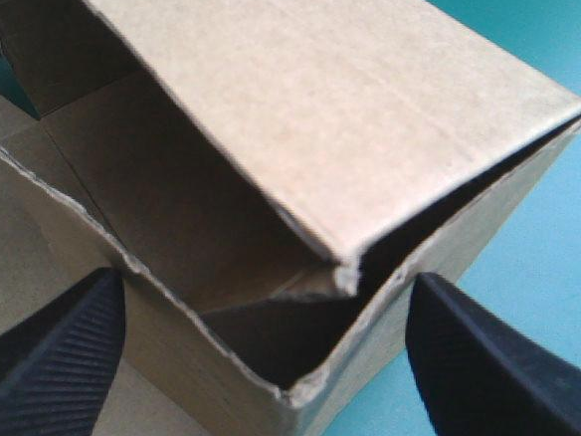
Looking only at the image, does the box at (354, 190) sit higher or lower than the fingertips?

Higher

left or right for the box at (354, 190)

Right

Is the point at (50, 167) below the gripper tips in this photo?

No

